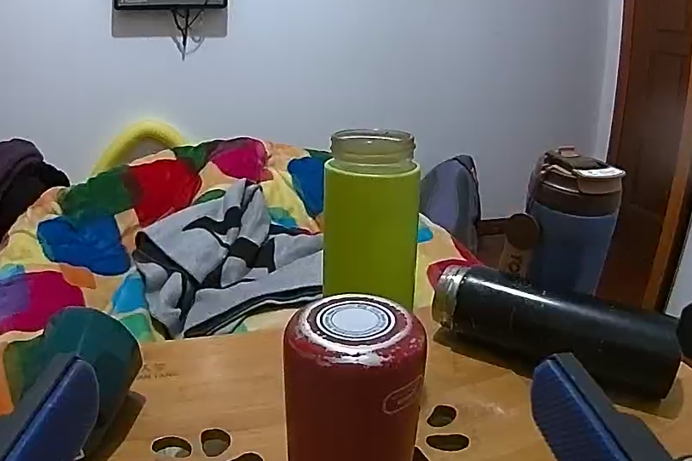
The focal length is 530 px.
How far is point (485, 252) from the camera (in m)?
2.372
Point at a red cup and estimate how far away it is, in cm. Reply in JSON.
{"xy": [351, 349], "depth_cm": 19.5}
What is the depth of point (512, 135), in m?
2.377
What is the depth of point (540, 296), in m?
0.379
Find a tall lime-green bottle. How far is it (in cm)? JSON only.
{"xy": [369, 172], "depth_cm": 31.6}
